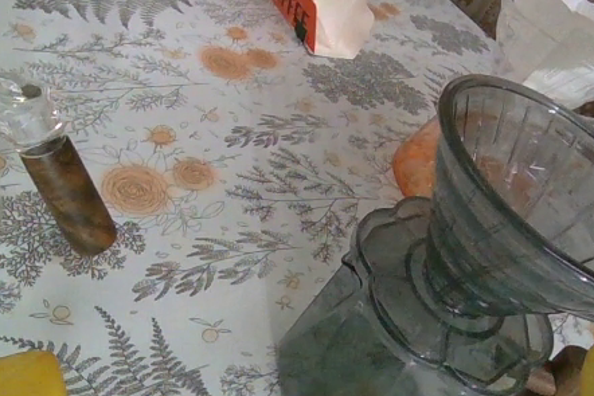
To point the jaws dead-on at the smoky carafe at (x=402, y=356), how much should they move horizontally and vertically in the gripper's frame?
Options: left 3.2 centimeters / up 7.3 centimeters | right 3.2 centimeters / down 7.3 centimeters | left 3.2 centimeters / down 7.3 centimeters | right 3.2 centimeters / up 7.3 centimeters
right 3.2 centimeters / down 7.3 centimeters
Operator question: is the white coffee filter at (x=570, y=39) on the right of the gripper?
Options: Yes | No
Yes
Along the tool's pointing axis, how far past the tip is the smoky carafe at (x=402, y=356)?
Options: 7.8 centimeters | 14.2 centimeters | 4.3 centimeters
7.8 centimeters
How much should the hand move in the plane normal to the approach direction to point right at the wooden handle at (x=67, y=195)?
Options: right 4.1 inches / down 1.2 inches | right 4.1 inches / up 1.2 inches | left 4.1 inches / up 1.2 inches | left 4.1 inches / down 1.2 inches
left 4.1 inches / down 1.2 inches
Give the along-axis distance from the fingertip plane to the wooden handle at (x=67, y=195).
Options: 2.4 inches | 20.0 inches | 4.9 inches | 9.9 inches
4.9 inches
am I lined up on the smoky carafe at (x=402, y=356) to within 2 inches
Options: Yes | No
No
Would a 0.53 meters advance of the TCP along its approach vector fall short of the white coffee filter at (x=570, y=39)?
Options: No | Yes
No
